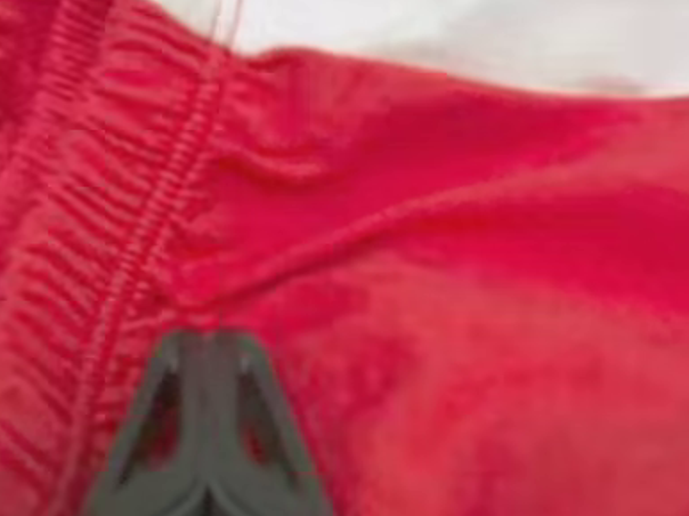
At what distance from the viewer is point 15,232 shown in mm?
106

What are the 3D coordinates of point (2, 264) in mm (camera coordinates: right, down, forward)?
(-43, 1, 104)

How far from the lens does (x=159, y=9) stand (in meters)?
0.114

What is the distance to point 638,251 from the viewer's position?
0.123 metres

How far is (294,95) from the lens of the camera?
0.386ft

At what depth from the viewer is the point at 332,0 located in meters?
0.124

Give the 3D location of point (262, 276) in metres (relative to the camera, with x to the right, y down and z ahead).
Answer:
(-0.011, 0.002, 0.114)

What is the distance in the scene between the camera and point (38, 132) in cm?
11.4

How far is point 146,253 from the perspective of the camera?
0.359ft

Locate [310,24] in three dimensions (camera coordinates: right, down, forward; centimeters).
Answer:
(-0.5, -3.2, 12.0)

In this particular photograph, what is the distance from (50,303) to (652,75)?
8.8 cm

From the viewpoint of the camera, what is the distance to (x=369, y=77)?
0.120 metres

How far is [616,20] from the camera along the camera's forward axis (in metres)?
0.130
